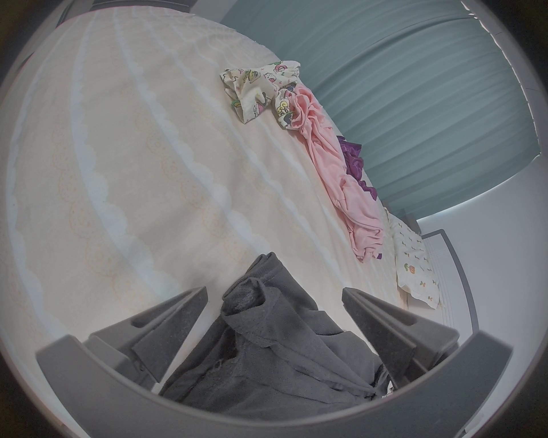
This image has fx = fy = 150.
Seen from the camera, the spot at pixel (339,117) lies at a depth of 110.6cm.
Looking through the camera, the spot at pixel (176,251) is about 9.0cm away.
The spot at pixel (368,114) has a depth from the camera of 97.2cm.
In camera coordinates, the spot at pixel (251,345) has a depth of 8.6cm.
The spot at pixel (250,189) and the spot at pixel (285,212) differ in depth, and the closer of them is the spot at pixel (250,189).
